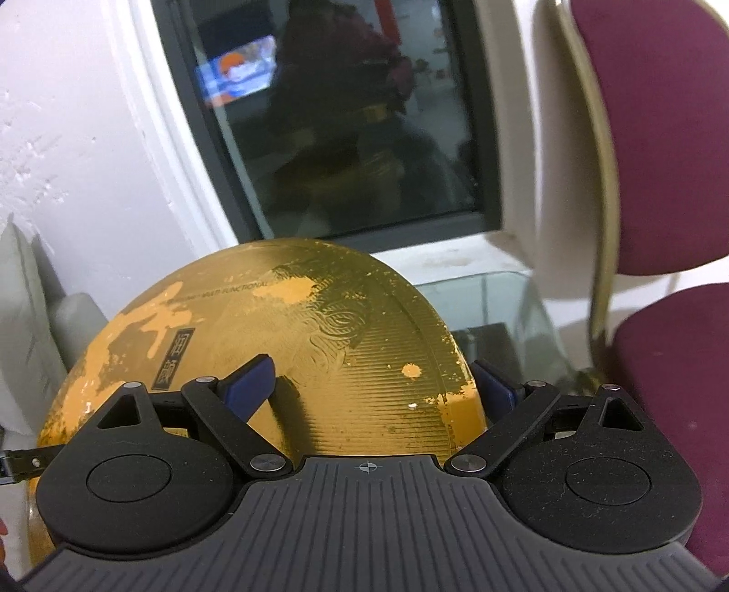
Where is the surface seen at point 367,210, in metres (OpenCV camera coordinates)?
(-0.009, -0.129, 0.569)

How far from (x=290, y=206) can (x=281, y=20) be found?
31.4 cm

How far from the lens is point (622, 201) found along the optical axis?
30.8 centimetres

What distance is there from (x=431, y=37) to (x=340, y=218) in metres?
0.334

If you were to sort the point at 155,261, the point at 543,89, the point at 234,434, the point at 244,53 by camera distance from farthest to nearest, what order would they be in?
1. the point at 155,261
2. the point at 244,53
3. the point at 543,89
4. the point at 234,434

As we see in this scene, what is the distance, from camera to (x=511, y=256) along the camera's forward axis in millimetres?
524

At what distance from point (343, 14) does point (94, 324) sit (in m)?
0.735

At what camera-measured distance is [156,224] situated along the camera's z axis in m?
0.448

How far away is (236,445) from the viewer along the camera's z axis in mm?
62

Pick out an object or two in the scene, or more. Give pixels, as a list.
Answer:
- dark window (342, 137)
- glass tabletop (501, 301)
- maroon upholstered chair (661, 182)

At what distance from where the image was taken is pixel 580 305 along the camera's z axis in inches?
19.35

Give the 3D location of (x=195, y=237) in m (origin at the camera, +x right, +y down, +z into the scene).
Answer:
(-0.277, -0.076, 0.482)

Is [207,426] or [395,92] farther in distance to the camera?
[395,92]

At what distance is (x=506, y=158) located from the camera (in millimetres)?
469

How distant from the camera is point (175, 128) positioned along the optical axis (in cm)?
42.7

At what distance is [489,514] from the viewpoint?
43 millimetres

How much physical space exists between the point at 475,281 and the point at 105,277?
67.1 cm

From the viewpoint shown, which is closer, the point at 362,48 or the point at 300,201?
the point at 362,48
